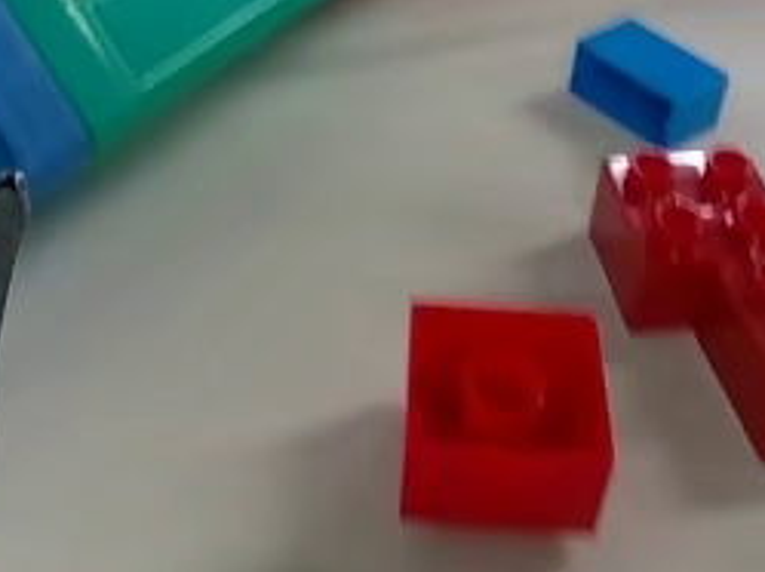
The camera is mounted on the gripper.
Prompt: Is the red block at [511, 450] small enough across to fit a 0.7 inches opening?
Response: no

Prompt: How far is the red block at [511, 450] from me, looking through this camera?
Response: About 187 millimetres.

